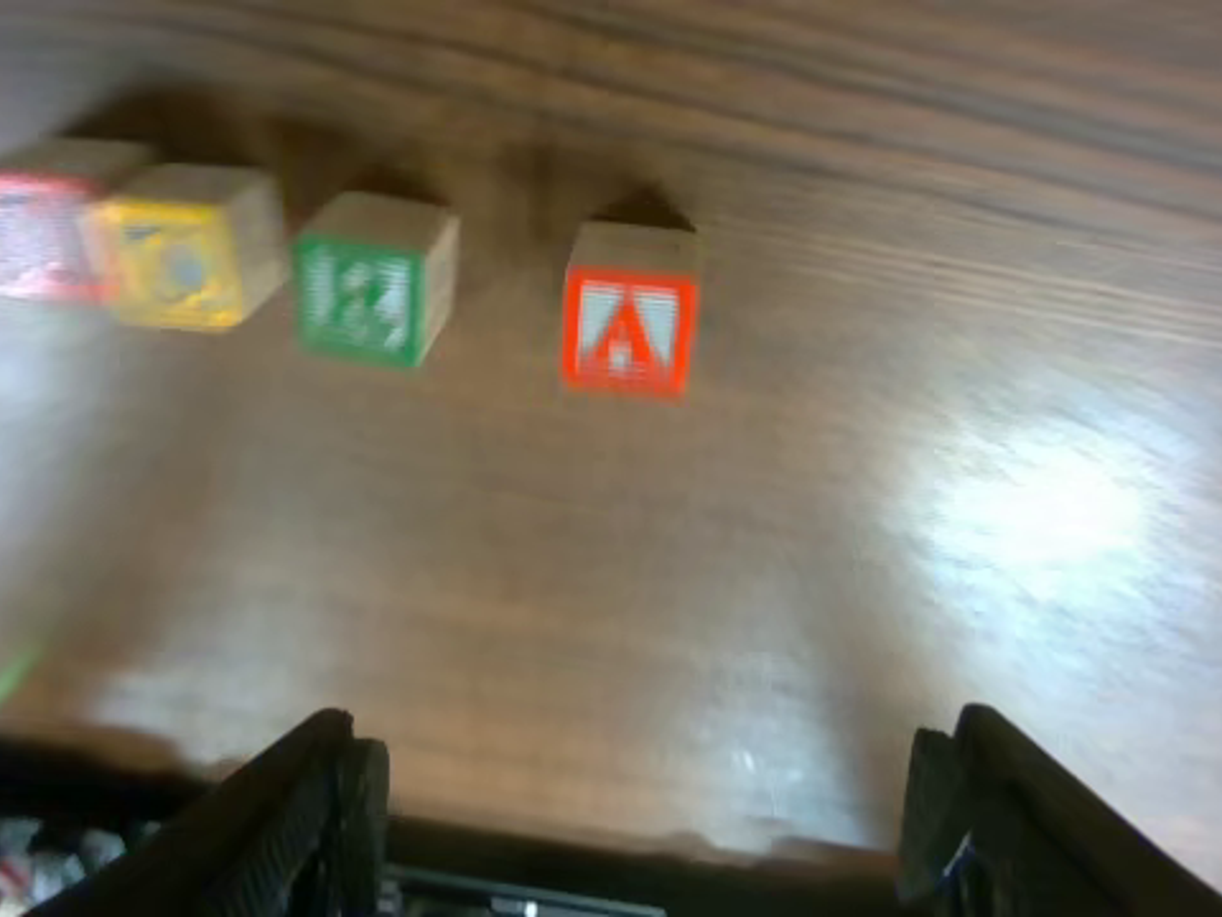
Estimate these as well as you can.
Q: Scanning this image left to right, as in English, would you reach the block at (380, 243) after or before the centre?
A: before
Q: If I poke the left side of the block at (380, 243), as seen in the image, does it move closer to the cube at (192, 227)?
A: no
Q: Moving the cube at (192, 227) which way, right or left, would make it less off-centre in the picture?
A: right
